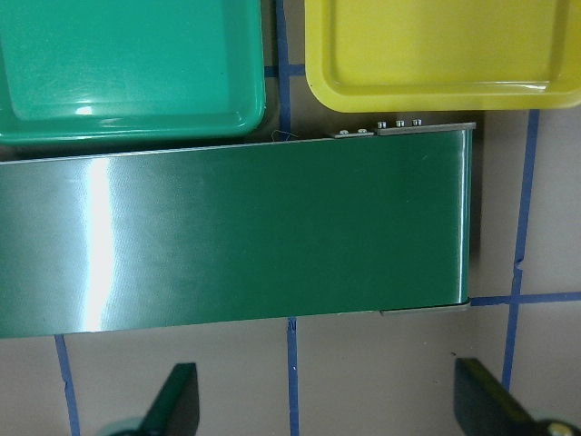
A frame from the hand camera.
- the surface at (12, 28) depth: 14.4in
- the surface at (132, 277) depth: 14.0in
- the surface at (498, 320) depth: 17.8in
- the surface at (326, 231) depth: 13.8in
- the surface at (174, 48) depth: 14.7in
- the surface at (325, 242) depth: 13.9in
